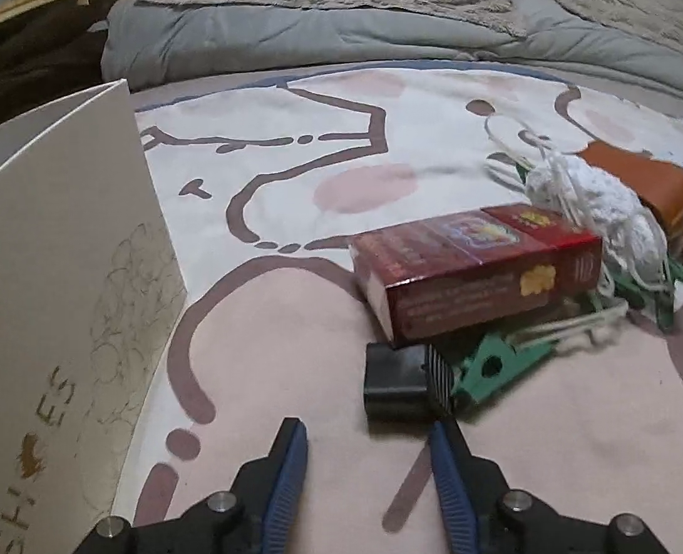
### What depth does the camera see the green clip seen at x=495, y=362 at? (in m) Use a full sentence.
The green clip seen at x=495, y=362 sits 0.121 metres from the camera.

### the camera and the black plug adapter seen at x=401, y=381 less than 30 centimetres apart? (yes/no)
yes

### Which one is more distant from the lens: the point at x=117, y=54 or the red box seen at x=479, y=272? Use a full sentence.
Measured from the camera, the farther of the point at x=117, y=54 and the red box seen at x=479, y=272 is the point at x=117, y=54.

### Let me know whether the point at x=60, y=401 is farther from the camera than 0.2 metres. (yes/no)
no

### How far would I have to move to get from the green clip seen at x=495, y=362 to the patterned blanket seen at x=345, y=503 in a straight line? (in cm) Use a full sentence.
Measured point to point, the green clip seen at x=495, y=362 and the patterned blanket seen at x=345, y=503 are 6.8 centimetres apart.

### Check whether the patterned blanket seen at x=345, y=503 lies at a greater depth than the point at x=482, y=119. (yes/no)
no

